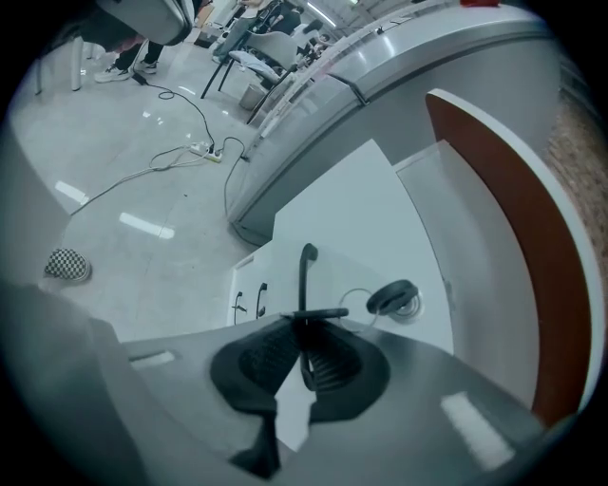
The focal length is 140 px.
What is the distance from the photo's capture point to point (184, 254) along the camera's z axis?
1.581 feet

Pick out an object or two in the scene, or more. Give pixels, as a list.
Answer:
- single dark handle [305, 271]

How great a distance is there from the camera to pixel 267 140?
601mm

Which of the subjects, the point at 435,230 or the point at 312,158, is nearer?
the point at 435,230

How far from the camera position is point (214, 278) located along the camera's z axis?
0.53 meters

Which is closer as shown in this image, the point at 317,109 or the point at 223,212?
the point at 317,109

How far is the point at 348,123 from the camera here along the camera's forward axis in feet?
0.89

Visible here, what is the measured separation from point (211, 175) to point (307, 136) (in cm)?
63.0

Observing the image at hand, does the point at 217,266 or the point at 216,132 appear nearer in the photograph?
the point at 217,266

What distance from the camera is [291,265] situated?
0.521 ft

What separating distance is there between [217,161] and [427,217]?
0.97m

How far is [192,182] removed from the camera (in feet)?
1.90

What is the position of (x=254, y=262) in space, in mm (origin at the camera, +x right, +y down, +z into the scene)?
(-141, 56, 407)

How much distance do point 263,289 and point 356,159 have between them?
0.28 meters

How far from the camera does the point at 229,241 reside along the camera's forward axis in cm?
63.2

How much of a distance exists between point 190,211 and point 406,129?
0.83m

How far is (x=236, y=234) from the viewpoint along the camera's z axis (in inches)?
26.21

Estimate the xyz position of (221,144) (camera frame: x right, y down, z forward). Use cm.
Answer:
(-52.9, -64.8, 76.6)
